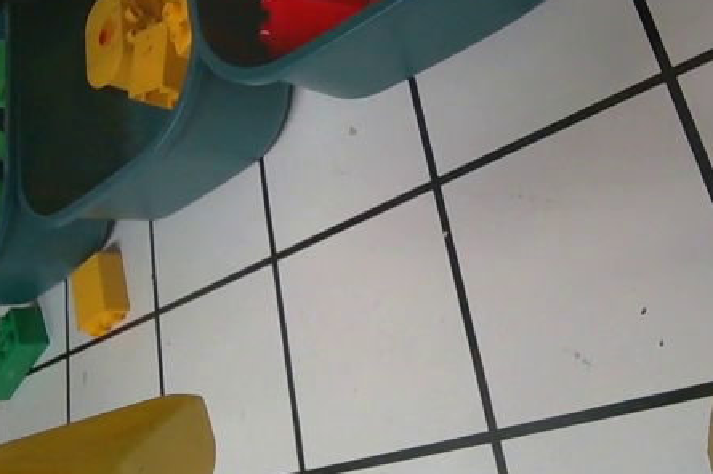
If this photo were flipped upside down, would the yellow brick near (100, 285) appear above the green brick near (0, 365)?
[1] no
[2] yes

1

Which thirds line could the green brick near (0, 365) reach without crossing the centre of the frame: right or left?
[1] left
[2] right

1

